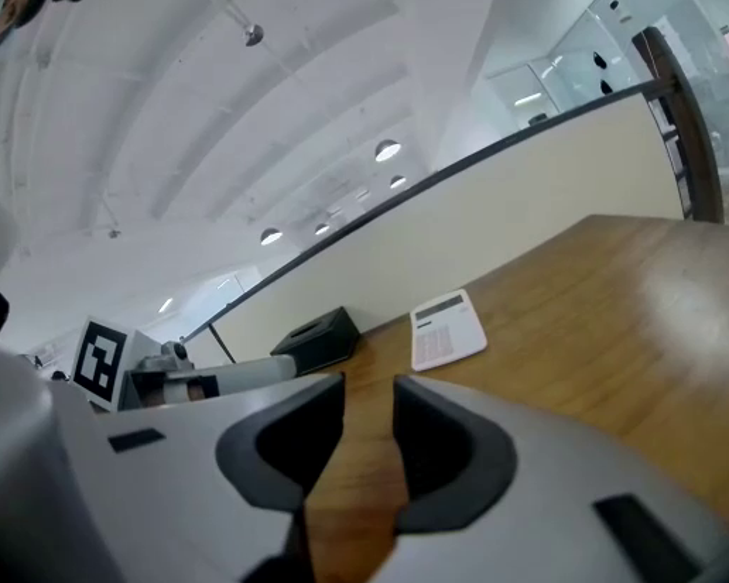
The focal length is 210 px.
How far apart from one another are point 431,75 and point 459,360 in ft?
12.566

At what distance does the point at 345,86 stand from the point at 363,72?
0.374m

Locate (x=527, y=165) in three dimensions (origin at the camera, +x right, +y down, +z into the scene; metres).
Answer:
(0.388, -0.290, 0.375)

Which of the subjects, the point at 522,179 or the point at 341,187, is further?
the point at 341,187

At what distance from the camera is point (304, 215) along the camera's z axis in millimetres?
4650

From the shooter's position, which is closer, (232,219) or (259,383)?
(259,383)

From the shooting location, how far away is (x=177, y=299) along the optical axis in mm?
4266

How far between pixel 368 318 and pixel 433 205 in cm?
33.2

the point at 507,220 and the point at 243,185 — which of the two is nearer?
the point at 507,220

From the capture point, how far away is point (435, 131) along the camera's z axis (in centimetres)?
323.2

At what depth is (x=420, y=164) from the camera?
3984 mm

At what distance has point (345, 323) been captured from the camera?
54.3 centimetres

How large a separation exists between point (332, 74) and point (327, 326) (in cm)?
373.7

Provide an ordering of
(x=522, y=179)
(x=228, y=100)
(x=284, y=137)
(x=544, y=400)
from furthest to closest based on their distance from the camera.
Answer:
(x=284, y=137), (x=228, y=100), (x=522, y=179), (x=544, y=400)

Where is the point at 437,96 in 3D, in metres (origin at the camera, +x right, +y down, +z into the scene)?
(1.151, -3.075, 2.476)

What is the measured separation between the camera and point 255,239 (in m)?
4.988

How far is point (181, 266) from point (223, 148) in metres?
2.746

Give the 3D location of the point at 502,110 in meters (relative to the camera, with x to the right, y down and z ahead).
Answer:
(2.035, -2.619, 2.138)

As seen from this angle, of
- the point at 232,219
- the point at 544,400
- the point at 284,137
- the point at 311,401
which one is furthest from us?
the point at 232,219

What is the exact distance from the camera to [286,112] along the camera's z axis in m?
2.587

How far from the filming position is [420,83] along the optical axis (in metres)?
2.447

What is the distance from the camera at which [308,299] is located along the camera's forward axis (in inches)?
23.37

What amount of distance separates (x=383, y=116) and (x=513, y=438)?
475.6cm
